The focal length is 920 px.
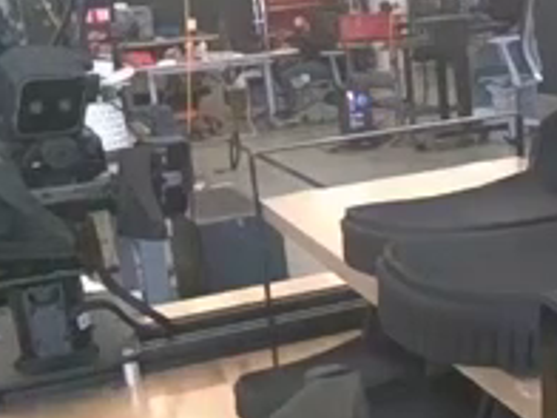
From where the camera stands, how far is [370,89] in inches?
202.09

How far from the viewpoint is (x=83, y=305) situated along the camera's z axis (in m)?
0.763

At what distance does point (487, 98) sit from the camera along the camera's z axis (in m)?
5.123

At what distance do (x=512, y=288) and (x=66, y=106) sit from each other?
41.3cm

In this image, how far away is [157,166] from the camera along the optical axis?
0.645m

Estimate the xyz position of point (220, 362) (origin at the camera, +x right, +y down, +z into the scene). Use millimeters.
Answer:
(-45, 126, 761)

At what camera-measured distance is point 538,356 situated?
25.5cm

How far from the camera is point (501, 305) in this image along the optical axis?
0.271 metres

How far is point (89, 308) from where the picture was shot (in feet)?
2.548

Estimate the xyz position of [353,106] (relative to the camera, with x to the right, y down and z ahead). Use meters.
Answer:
(0.434, -0.561, 5.138)

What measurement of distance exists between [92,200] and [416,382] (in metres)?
0.247

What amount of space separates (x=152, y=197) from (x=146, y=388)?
8.08 inches

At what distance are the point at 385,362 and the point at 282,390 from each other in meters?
0.079

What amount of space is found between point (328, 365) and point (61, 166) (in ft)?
0.736

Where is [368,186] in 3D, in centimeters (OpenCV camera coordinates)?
(6.5, -1.6, 65.5)

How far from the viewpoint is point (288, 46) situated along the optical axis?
5095mm

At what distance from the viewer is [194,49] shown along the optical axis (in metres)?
5.068
